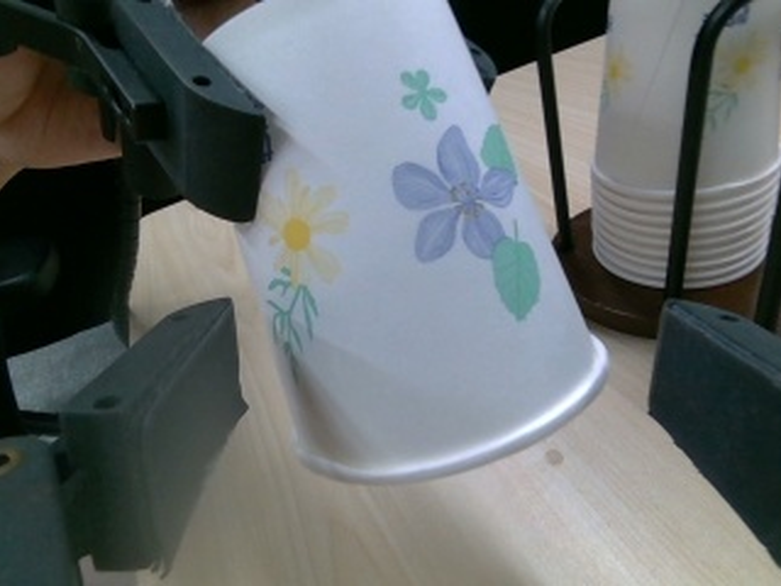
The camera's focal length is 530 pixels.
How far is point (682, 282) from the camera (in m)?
0.206
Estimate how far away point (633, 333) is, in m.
0.223
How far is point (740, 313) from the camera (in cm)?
20.6
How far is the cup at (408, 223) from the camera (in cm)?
9.8
